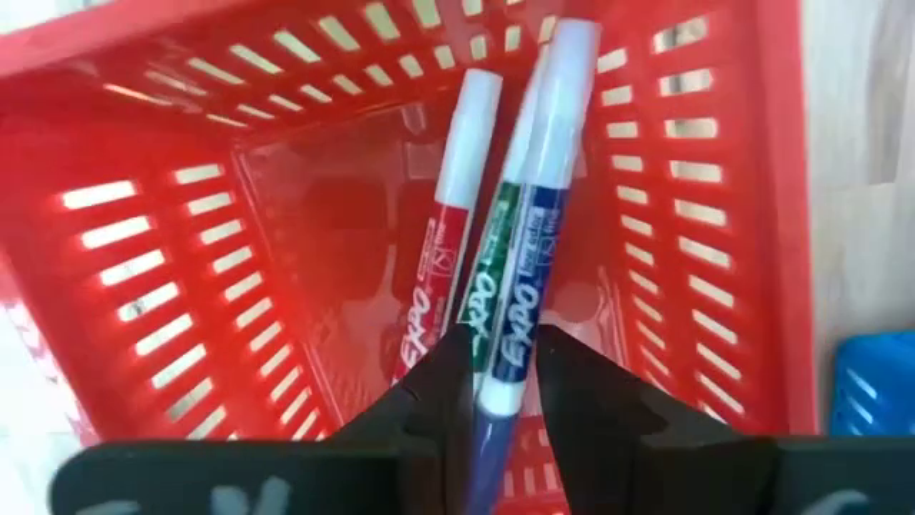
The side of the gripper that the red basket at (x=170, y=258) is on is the left.
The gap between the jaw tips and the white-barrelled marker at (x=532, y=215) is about 0.030 m.
